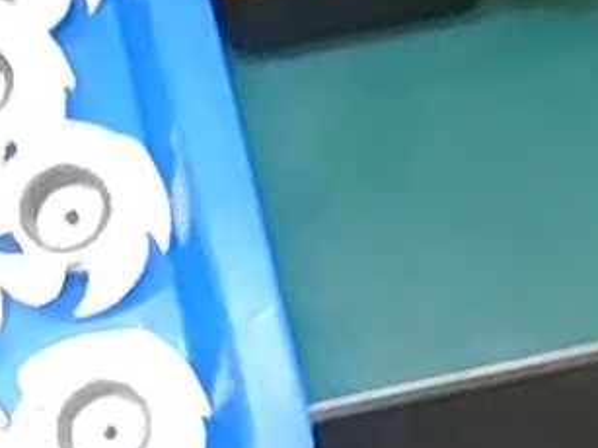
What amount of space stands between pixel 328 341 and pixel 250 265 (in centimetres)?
3.6

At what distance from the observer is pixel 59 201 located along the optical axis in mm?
325

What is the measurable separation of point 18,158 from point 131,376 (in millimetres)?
58

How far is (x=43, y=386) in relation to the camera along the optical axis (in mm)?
306

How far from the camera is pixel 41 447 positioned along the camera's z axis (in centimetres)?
30.1

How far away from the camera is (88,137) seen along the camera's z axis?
32.6 centimetres

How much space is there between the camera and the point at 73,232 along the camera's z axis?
32.3cm

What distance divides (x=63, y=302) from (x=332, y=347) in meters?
0.065

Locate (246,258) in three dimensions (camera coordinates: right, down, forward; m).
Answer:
(-0.012, 0.008, 0.299)

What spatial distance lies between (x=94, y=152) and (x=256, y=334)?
0.064 meters

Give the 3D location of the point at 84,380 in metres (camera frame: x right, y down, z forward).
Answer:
(-0.049, 0.036, 0.307)

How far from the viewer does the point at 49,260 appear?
0.314 meters

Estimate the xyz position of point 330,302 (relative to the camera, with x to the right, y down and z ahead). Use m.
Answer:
(0.007, 0.019, 0.325)

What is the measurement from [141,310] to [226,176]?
0.142 ft

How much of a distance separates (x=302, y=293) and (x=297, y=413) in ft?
0.136

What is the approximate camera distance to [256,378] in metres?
0.293

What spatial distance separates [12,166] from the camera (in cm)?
31.8

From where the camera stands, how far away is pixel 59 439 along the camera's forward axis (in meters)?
0.304
